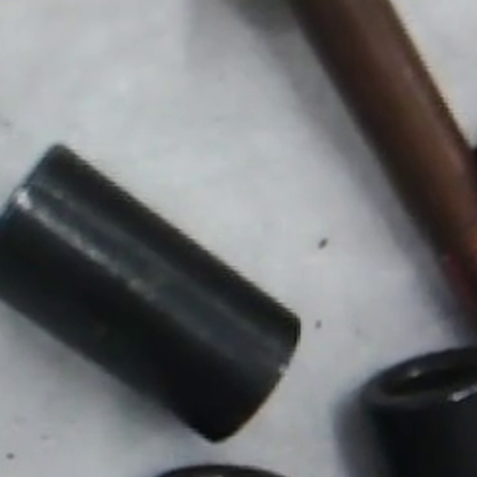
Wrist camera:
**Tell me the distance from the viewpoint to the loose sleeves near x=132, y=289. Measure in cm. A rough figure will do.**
10 cm

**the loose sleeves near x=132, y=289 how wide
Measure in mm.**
17 mm

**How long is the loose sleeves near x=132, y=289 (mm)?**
35 mm

